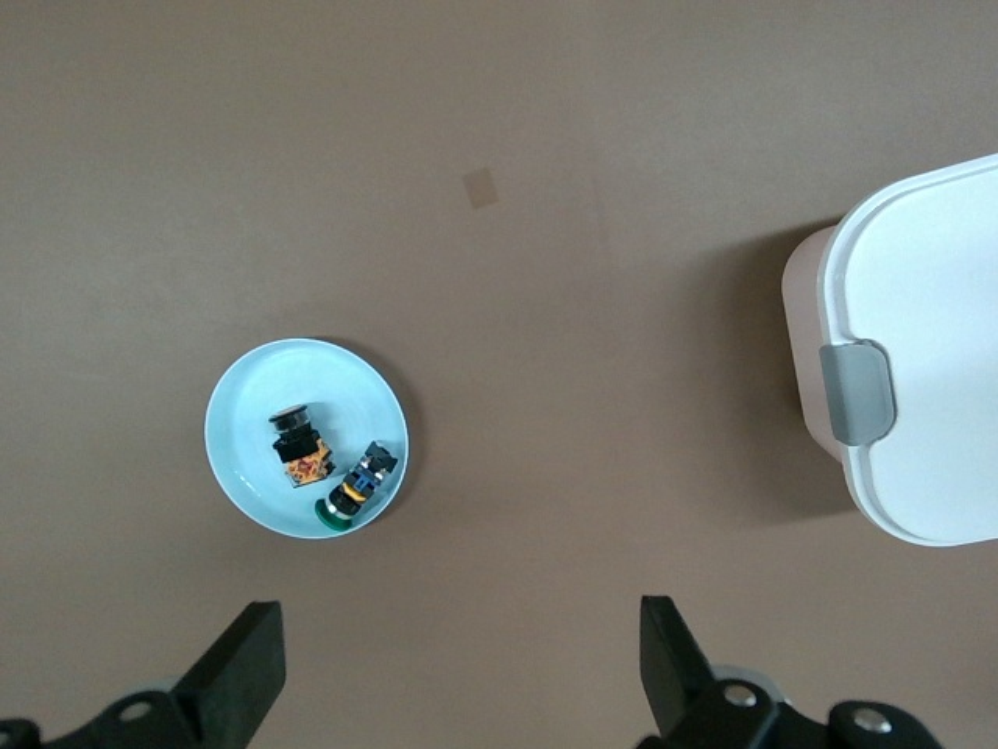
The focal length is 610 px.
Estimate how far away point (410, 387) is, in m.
0.54
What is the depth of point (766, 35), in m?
0.47
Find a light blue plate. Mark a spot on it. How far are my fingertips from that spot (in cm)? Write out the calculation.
Where the fingertips would meet: pixel (466, 609), depth ≈ 16.4 cm
Light blue plate: pixel (354, 412), depth ≈ 54.8 cm
Ahead = object depth - fingertip depth = 54.8 - 16.4 = 38.4 cm
Right of the fingertips ≈ -12.5 cm
Down from the fingertips ≈ -3.4 cm
Distance = √(ahead² + right² + down²) = √(38.4² + (-12.5)² + (-3.4)²) = 40.5 cm
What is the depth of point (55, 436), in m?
0.57
